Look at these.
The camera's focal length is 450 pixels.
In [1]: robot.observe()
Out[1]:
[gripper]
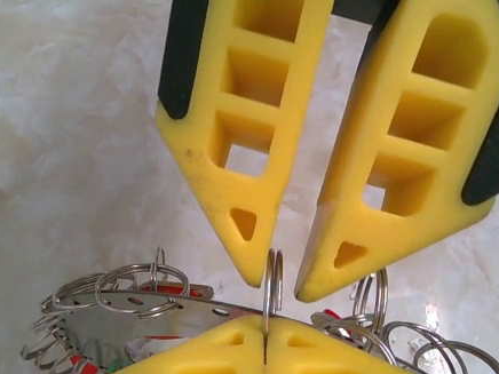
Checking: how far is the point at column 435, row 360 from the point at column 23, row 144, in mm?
292 mm

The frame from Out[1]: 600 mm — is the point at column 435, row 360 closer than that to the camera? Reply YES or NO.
YES

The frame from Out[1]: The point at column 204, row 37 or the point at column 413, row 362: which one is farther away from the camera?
the point at column 413, row 362

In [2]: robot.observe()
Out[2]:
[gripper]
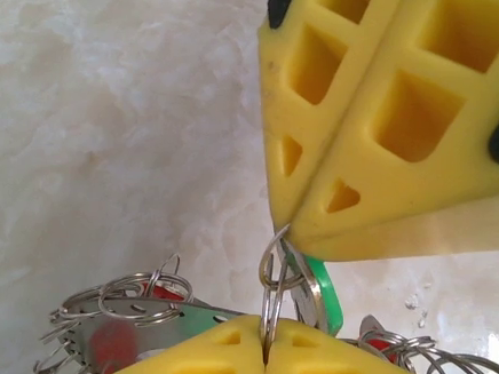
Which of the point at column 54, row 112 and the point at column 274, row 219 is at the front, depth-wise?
the point at column 274, row 219

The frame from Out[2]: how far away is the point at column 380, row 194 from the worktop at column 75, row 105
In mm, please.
310 mm

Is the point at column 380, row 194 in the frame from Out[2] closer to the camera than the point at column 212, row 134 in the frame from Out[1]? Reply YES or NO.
YES

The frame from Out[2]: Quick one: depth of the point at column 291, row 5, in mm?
71 mm

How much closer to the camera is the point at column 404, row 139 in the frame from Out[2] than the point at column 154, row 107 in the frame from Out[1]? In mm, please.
271 mm

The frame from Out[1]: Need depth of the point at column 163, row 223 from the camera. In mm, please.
280 mm

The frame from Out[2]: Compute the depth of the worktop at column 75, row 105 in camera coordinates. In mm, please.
328 mm

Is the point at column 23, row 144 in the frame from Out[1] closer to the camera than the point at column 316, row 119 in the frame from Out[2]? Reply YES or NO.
NO

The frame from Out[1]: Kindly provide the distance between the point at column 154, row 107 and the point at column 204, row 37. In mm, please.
268 mm

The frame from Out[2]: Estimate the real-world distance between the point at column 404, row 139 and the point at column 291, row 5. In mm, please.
28 mm

